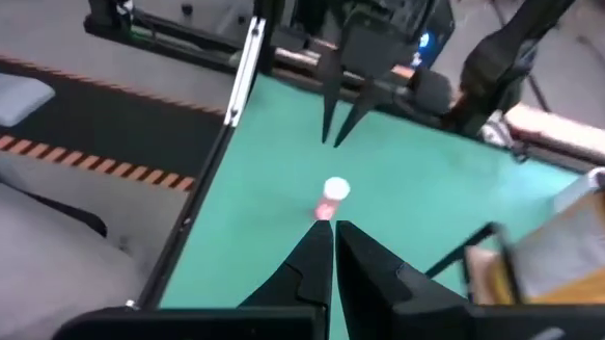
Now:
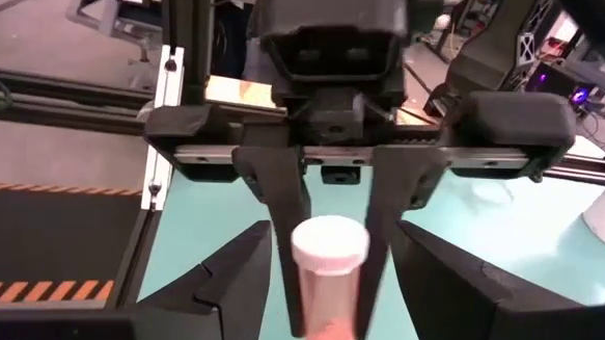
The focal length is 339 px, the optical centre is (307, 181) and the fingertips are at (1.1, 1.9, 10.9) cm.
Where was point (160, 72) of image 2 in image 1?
[248, 36]
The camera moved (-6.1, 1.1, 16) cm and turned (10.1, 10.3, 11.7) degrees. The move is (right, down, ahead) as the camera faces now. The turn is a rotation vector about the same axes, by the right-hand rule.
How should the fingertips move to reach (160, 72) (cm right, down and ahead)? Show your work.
Same point in image 1: (248, 36)
Lens distortion: small
With the camera's turn undone = (248, 36) rotated by (-10.1, -10.3, -11.7) degrees = (165, 117)
Parallax in y = 117 - 72 = 45 px
Pixels from centre = 117 - 181 = -64 px
Depth = (focal length * move down - pixels from centre * move ahead) / parallax = (339 * 1.1 - (-64) * 16) / 45 = (372.9 - (-1024)) / 45 = 1396.9 / 45 = 31.0 cm
Right of the camera ≈ -13.6 cm
Down from the camera ≈ -10.0 cm
Offset = (right, down, depth) - fingertips = (-13.6, -10.0, 31.0) - (1.1, 1.9, 10.9) = (-14.7, -11.9, 20.1) cm
Would the fingertips close on that exact spot? no
